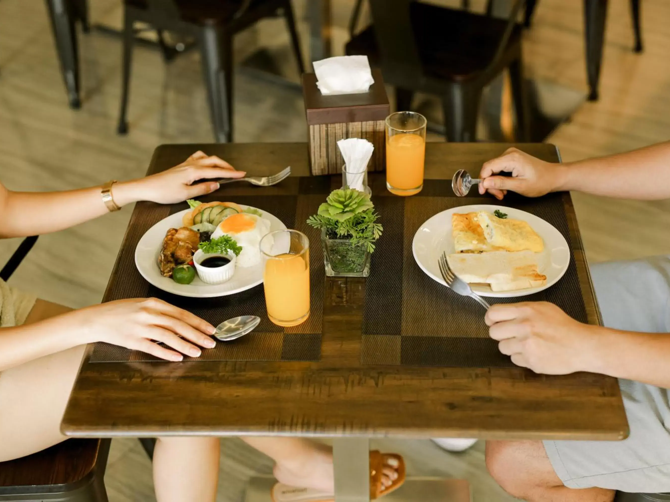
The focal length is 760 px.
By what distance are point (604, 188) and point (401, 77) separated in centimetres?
120

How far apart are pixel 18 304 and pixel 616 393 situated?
46.1 inches

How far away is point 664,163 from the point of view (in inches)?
61.0

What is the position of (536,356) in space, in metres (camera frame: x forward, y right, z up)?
(1.13, 0.30, -0.16)

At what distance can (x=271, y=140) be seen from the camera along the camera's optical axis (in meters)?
3.25

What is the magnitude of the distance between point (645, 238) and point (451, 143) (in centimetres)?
133

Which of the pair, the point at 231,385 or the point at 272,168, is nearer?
the point at 231,385

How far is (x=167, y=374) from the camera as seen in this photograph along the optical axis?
1.16 m

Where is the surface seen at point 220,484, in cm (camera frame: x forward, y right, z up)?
(194, -29, -59)

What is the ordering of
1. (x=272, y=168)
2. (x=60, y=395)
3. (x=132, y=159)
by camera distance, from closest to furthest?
(x=60, y=395) → (x=272, y=168) → (x=132, y=159)

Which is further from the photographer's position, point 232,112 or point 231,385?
point 232,112

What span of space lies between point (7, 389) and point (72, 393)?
0.93ft

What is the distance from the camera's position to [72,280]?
2.61 meters

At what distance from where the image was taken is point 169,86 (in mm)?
3634

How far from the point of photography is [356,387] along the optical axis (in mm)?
1127

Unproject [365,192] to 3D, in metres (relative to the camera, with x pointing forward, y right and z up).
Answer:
(1.43, 0.06, 0.11)

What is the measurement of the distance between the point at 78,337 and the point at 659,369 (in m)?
0.91

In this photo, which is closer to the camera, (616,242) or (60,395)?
(60,395)

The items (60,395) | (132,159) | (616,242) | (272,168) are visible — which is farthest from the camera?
(132,159)

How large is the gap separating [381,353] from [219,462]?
76 centimetres

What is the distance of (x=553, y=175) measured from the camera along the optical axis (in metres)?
1.50

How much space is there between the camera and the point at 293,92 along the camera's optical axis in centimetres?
358

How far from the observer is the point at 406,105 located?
2821mm
